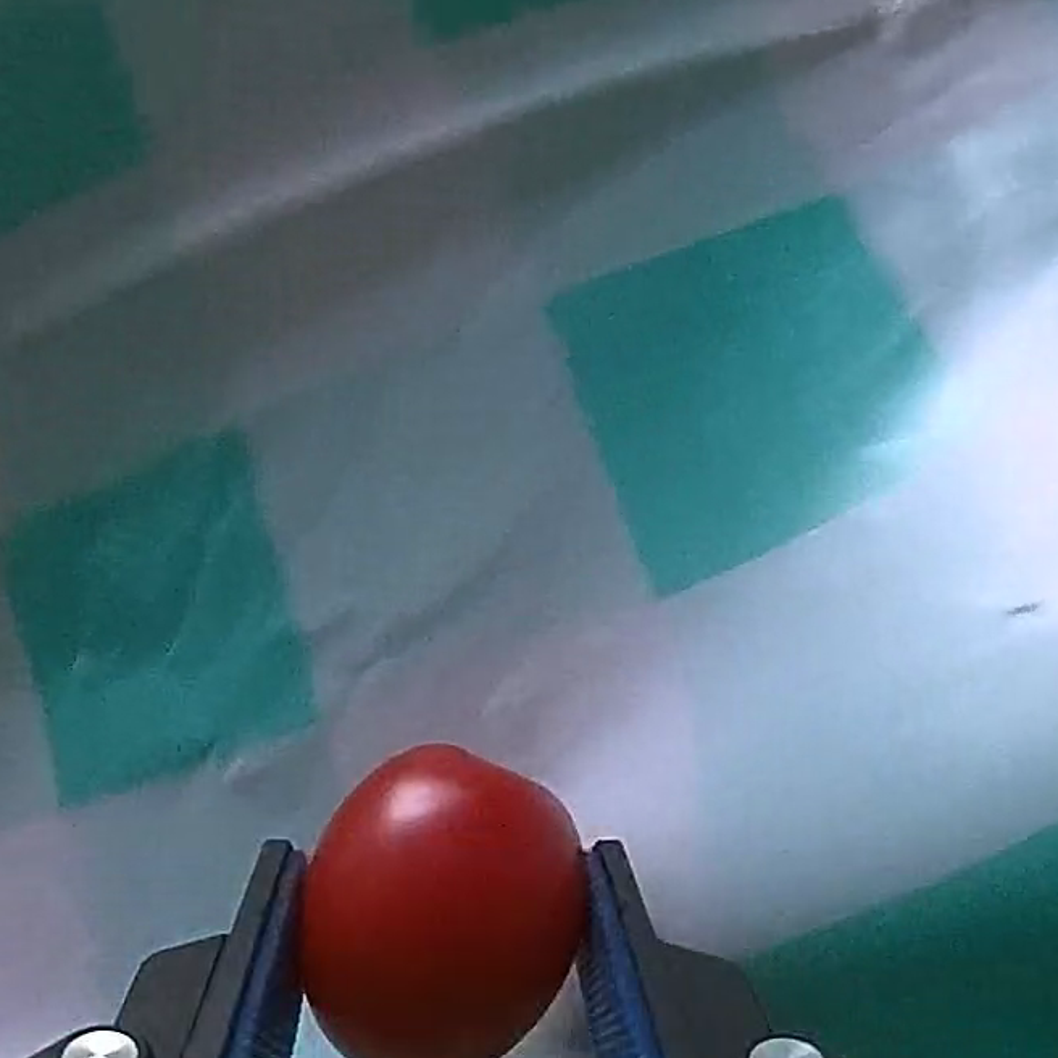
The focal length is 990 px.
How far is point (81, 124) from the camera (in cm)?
16.6
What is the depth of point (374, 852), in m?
0.107
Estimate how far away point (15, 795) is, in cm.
17.3
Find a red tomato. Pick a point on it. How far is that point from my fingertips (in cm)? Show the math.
Where the fingertips would meet: at (451, 894), depth ≈ 12.9 cm
Red tomato: at (447, 879), depth ≈ 10.4 cm
Forward = object depth − fingertip depth = 10.4 − 12.9 = -2.5 cm
Right of the fingertips ≈ -0.1 cm
Down from the fingertips ≈ -0.9 cm
Straight-line distance = √(forward² + right² + down²) = √((-2.5)² + (-0.1)² + (-0.9)²) = 2.7 cm
